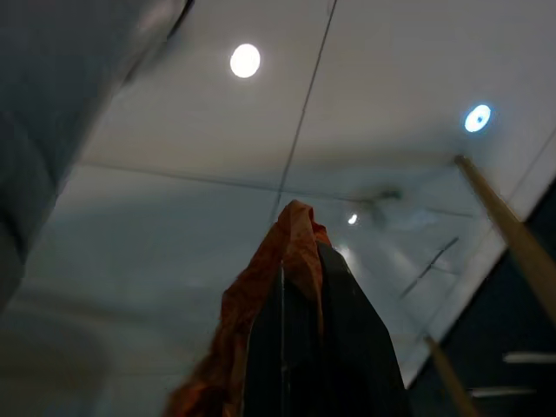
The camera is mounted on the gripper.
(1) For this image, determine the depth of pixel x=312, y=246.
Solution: 9.2 centimeters
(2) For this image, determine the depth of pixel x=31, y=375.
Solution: 88.7 centimeters
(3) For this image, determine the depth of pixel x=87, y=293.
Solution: 83.6 centimeters
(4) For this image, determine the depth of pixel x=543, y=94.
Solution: 86.3 centimeters
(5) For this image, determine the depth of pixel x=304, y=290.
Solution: 8.0 centimeters
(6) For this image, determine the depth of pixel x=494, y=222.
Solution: 69.9 centimeters
